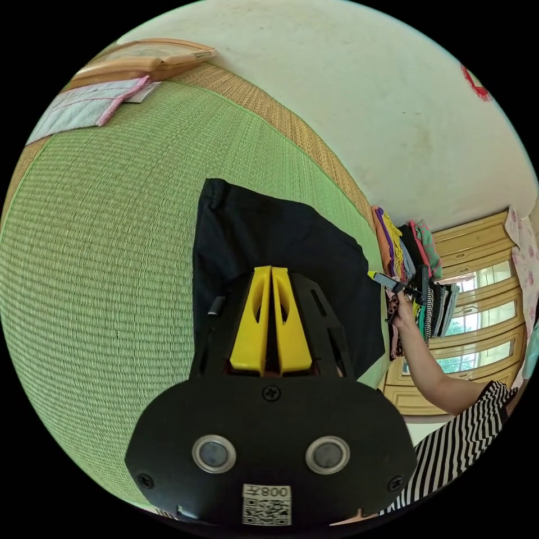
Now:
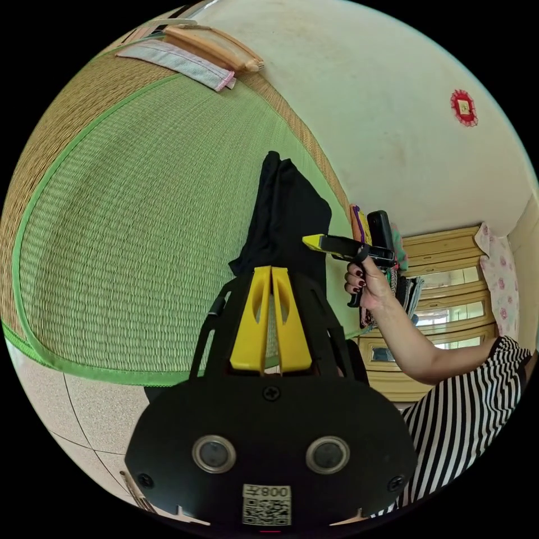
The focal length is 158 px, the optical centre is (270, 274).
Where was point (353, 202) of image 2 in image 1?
[375, 203]
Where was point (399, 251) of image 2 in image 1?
[432, 256]
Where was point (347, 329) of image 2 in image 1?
[371, 382]
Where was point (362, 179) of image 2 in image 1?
[384, 174]
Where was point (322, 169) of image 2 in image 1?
[331, 174]
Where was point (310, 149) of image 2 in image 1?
[309, 150]
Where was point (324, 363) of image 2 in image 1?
on the gripper
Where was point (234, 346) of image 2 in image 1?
on the gripper
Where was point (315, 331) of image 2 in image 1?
on the gripper
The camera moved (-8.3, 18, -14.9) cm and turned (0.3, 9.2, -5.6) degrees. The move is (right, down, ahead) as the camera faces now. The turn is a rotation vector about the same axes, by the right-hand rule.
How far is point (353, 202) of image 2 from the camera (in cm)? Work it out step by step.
Same point in image 1: (375, 203)
Lens distortion: too large to triangulate
Estimated depth ≈ 111.8 cm
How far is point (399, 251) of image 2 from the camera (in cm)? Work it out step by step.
Same point in image 1: (432, 256)
Lens distortion: too large to triangulate
Estimated depth ≈ 109.3 cm
